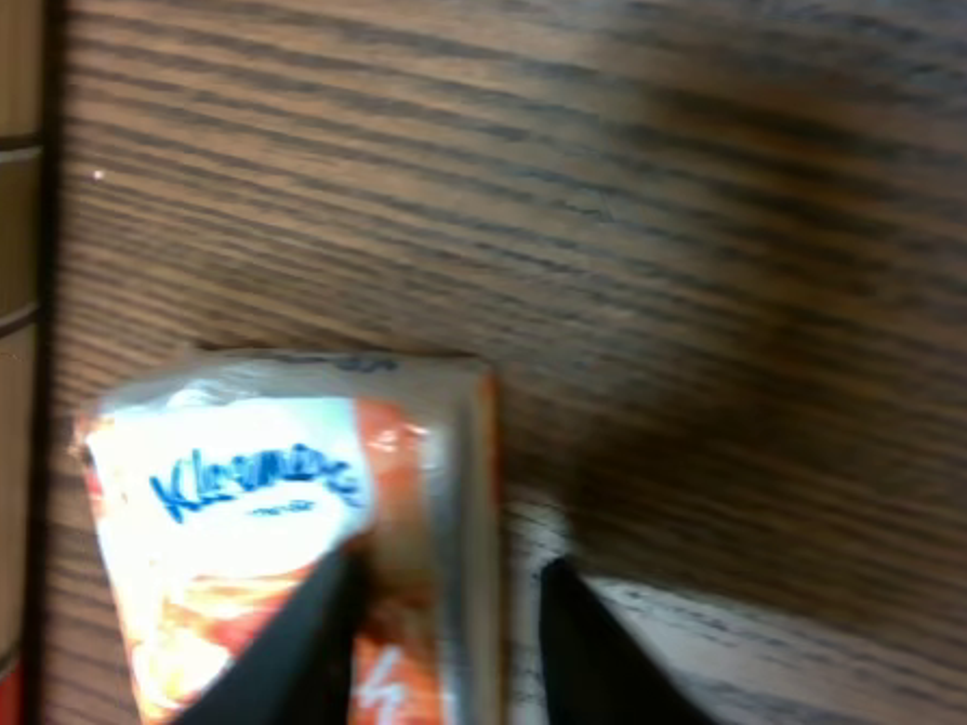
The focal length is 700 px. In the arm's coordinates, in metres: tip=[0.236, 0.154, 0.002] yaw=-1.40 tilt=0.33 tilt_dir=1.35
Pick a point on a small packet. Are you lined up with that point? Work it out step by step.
Small packet: at (275, 455)
Spot straight below the gripper: (453, 590)
Offset right in the picture: about -0.022 m
Offset up in the picture: about 0.020 m
Picture right, in the arm's axes = (cos(yaw), sin(yaw)) = (cos(-1.40), sin(-1.40)) = (0.170, -0.985)
Picture up, in the arm's axes = (-sin(yaw), cos(yaw)) = (0.985, 0.170)
Move = offset right * picture right + offset up * picture up = -0.022 * (0.170, -0.985) + 0.020 * (0.985, 0.170) = (0.016, 0.025) m
New position = tip + move = (0.236, 0.154) + (0.016, 0.025) = (0.252, 0.179) m
Length of the move = sqrt(0.016^2 + 0.025^2) = 0.030 m
Lined up (within 0.02 m)? 0.030 >= 0.02, so no
